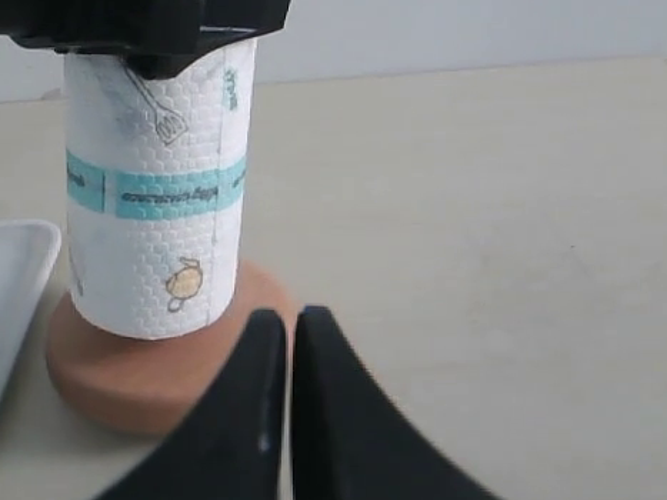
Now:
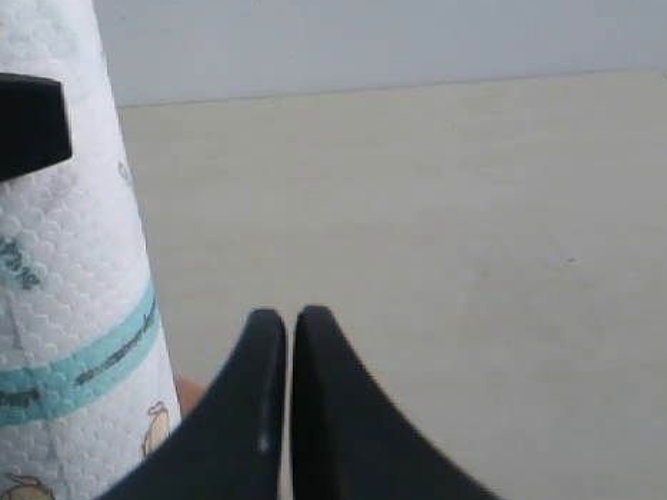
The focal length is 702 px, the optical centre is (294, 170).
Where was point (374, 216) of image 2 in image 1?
[376, 202]
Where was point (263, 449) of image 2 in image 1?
on the gripper
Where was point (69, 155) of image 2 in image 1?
moved
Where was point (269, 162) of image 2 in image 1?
[270, 148]
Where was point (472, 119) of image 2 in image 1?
[473, 105]
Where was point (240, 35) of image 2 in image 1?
hidden
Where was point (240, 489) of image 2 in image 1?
on the gripper
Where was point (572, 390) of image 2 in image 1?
[572, 376]
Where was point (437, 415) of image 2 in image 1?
[438, 399]
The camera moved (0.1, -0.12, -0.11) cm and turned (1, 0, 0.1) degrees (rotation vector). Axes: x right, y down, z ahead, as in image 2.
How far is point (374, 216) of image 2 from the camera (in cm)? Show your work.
In image 1: (376, 202)
Lens distortion: small
Without the rotation = (376, 202) rotated by (-1, 0, -0.1) degrees = (376, 214)
Disparity in x = 376 − 374 = 2 px, too small to triangulate
Depth ≈ 49.8 cm
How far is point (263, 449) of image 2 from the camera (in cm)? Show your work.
In image 1: it moves with the camera, so can't triangulate
Depth ≈ 7.5 cm
